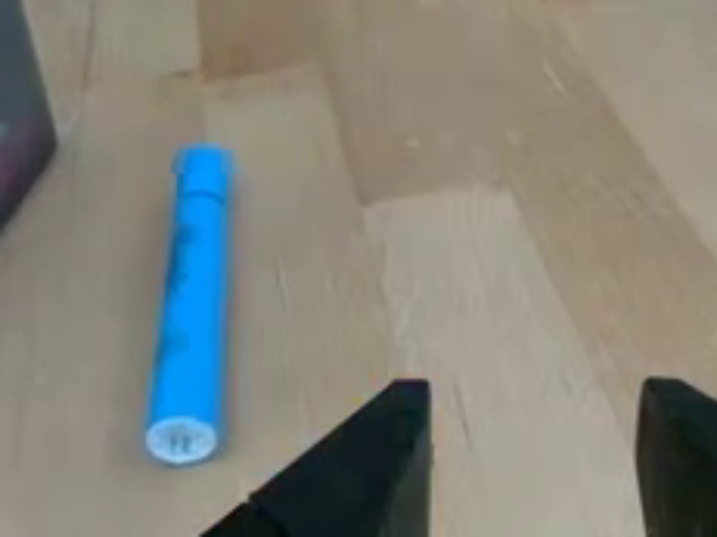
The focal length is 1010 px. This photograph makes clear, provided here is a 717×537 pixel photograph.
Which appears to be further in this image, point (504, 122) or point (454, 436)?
point (504, 122)

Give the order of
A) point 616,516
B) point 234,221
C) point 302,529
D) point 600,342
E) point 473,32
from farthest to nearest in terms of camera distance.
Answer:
point 473,32 → point 234,221 → point 600,342 → point 616,516 → point 302,529

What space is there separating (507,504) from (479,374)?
41 millimetres

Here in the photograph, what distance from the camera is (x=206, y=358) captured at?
26.2 centimetres

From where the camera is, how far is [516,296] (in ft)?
0.92

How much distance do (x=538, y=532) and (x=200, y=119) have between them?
8.61 inches

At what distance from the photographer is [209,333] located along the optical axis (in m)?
0.27

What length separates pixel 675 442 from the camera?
0.303ft

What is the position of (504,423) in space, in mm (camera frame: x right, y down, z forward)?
(36, 38, 247)

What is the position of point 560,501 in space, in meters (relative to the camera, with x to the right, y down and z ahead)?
(0.047, 0.053, 0.228)

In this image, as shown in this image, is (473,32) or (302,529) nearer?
(302,529)

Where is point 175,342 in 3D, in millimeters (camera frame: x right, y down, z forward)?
(-46, 19, 266)

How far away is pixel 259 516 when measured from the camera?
7.3 cm

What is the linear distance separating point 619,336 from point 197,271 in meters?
0.12

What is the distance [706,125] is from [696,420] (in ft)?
0.85

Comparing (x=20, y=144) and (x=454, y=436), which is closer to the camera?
(x=454, y=436)

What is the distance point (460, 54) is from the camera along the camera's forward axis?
38.6 centimetres

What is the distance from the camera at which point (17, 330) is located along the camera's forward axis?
30.5 centimetres

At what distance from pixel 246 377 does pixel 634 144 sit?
14.9 cm

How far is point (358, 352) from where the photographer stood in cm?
27.5

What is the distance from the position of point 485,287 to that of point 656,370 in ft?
0.18

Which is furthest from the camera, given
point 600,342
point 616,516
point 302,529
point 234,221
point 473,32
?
point 473,32

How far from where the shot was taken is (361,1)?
0.43m
